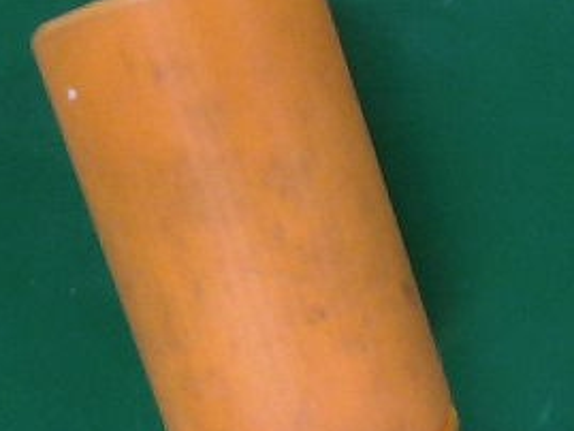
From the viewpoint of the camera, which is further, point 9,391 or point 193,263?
point 9,391

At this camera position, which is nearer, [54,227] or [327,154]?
[327,154]

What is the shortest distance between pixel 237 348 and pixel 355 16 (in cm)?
6.1

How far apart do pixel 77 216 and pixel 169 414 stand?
0.04m

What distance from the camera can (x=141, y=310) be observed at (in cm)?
15.1

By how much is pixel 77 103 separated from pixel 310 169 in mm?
35

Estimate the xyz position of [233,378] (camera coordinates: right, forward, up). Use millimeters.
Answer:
(-8, 146, -24)

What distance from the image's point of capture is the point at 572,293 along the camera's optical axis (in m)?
0.17

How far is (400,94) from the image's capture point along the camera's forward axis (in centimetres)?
17.0

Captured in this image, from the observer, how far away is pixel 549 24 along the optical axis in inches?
6.55

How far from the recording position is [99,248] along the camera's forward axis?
0.18 m

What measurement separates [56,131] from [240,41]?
0.168 feet

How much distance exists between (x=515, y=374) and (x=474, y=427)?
12mm

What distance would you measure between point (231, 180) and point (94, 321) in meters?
0.06

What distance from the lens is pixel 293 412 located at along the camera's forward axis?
14.6 centimetres

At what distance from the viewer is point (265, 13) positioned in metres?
0.14

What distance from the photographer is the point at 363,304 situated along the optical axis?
0.484 feet

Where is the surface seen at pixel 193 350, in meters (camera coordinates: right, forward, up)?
(-0.014, 0.147, -0.020)

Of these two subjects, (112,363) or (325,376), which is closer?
(325,376)

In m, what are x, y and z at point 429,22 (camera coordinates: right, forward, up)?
(0.024, 0.168, 0.033)

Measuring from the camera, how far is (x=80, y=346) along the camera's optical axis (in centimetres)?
18.3
